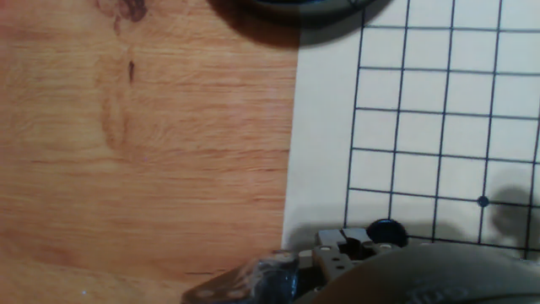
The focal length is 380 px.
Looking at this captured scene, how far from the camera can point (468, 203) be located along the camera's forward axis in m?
0.21

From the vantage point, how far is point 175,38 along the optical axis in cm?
23.4

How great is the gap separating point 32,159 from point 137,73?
0.09 m

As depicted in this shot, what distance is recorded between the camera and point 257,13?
226mm

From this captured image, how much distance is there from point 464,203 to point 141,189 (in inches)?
7.41

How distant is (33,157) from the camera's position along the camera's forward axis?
249 mm

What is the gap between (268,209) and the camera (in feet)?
0.74

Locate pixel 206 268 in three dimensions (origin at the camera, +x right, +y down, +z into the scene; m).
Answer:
(-0.042, 0.069, 0.231)

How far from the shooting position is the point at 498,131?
0.20 m

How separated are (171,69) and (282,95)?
71 mm

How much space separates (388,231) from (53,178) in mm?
210

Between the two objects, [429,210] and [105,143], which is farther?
[105,143]

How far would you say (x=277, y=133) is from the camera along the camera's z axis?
0.22 meters

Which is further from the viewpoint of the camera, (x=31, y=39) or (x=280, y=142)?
(x=31, y=39)

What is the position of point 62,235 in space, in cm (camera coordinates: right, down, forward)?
(-13.7, 5.2, 24.6)

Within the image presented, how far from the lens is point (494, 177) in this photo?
20.5 centimetres

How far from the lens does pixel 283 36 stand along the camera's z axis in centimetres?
22.3

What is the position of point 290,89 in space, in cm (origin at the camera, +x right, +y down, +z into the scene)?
(0.9, -3.8, 22.3)

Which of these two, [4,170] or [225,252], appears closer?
[225,252]

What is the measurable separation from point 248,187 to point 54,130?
13.2 centimetres

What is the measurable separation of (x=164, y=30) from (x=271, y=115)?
0.09 metres
